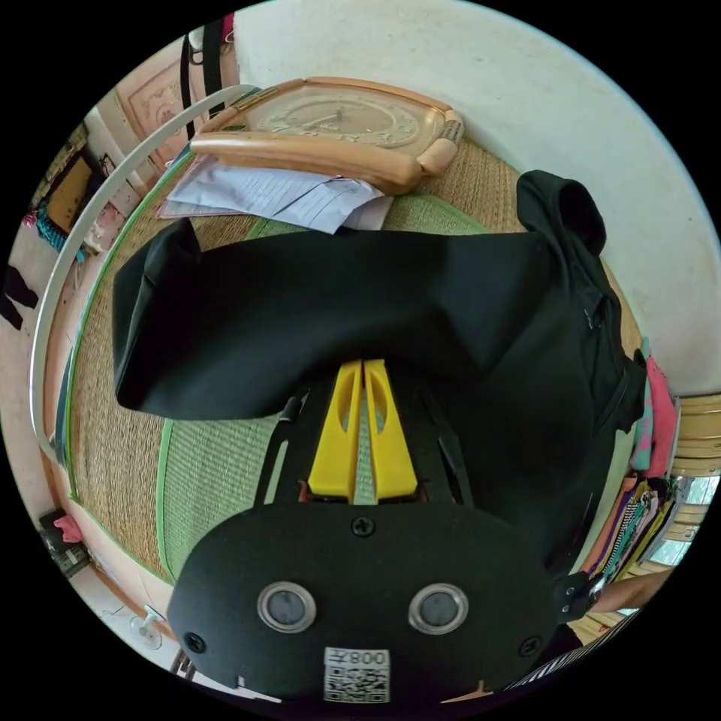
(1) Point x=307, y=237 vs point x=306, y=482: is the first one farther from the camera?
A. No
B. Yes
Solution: B. Yes
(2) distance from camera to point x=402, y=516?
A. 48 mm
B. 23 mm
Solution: A. 48 mm
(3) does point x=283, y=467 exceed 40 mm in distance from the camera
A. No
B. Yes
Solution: B. Yes
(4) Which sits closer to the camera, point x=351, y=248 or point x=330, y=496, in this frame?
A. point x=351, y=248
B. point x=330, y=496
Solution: B. point x=330, y=496
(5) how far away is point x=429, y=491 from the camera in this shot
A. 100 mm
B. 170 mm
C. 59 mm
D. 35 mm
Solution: C. 59 mm
